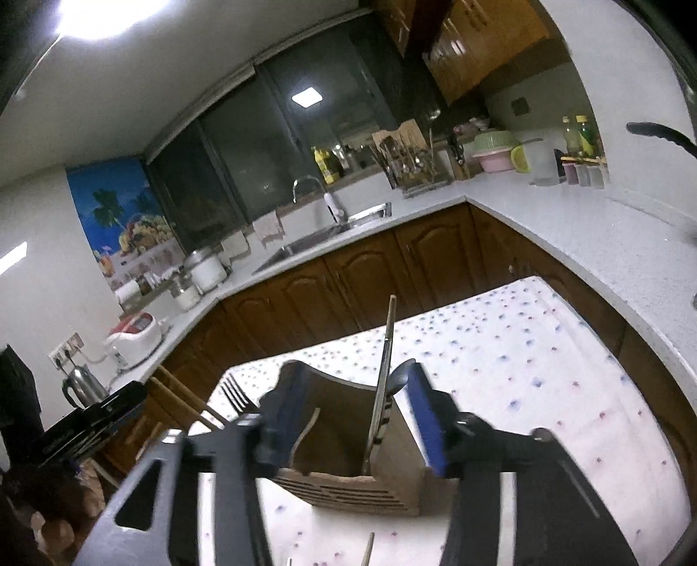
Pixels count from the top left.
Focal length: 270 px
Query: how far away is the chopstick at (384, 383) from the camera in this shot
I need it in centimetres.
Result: 16.9 cm, roughly.
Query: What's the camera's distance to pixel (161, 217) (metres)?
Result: Somewhere near 1.838 m.
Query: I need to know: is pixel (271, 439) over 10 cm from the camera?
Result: no
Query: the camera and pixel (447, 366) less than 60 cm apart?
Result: yes
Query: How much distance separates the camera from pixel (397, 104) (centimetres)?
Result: Roughly 142.5 cm.
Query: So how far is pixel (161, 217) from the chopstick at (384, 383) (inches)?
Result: Roughly 99.2 in in a straight line.
